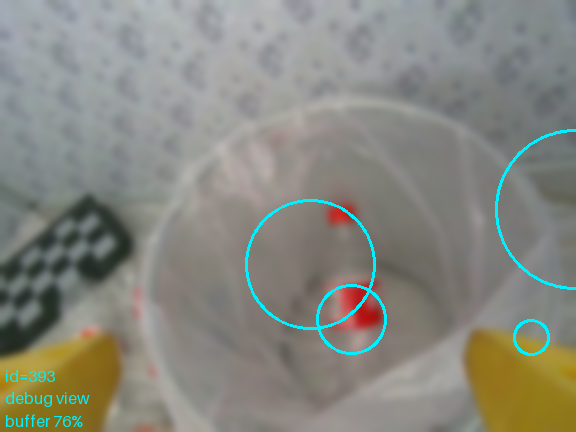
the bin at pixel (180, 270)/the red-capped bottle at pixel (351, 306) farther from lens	The red-capped bottle.
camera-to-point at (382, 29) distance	406 mm.
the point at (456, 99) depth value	473 mm.
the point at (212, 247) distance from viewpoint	305 mm.
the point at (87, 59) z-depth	493 mm.
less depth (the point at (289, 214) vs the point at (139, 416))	The point at (289, 214).
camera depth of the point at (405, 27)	402 mm.
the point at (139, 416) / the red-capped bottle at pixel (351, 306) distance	352 mm.
